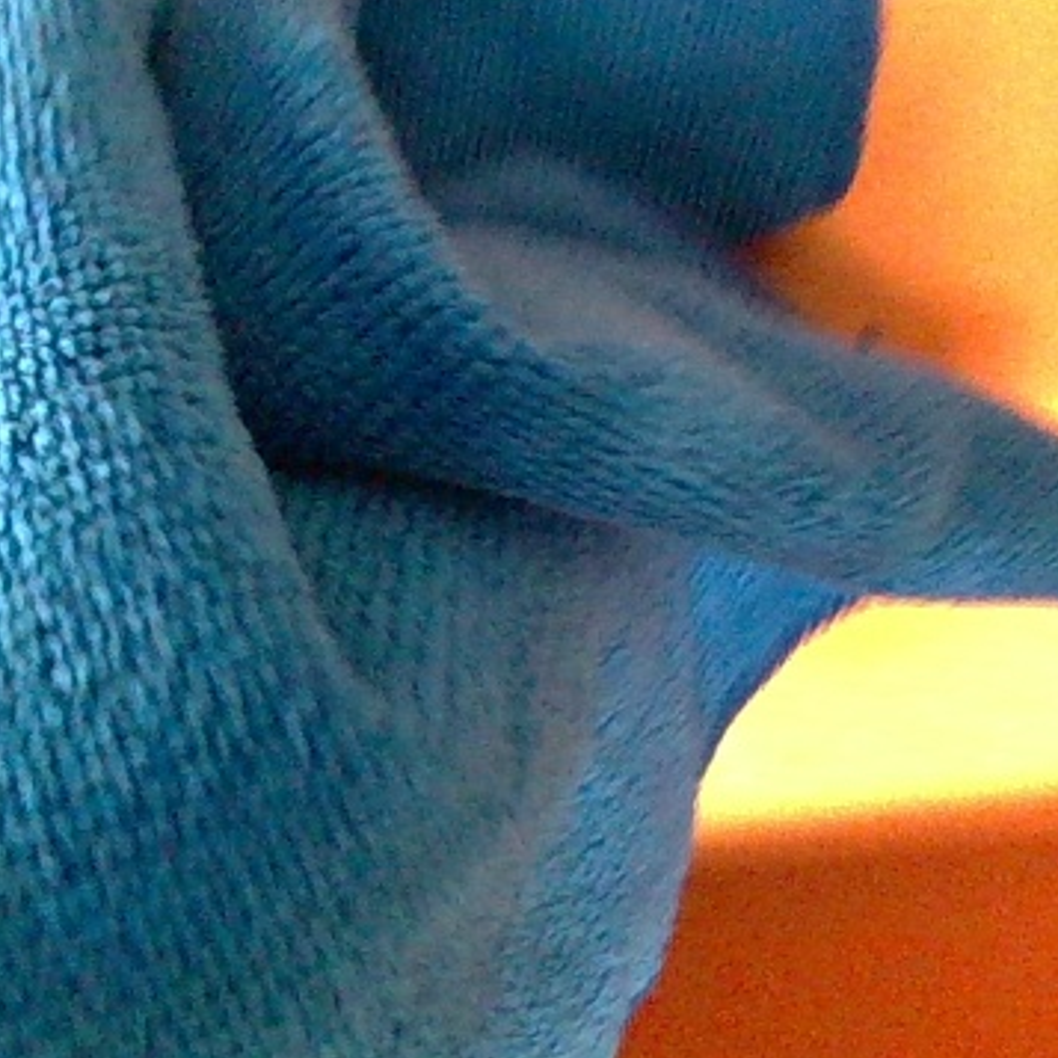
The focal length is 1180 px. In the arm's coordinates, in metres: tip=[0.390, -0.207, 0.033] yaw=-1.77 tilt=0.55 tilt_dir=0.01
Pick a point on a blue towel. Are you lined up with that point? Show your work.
Blue towel: pixel (244, 570)
Going straight down, the gripper lands at: (657, 680)
Gap right in the picture ≈ -0.021 m
Gap up in the picture ≈ 0.020 m
Picture right, in the arm's axes = (cos(yaw), sin(yaw)) = (cos(-1.77), sin(-1.77)) = (-0.198, -0.980)
Picture up, in the arm's axes = (-sin(yaw), cos(yaw)) = (0.980, -0.198)
Move = gap right × picture right + gap up × picture up = -0.021 × (-0.198, -0.980) + 0.020 × (0.980, -0.198) = (0.024, 0.017) m
Target = tip + move = (0.390, -0.207) + (0.024, 0.017) = (0.414, -0.190) m
Length of the move = √(0.024² + 0.017²) = 0.029 m
Lined up (within 0.02 m)? 0.029 ≥ 0.02, so no
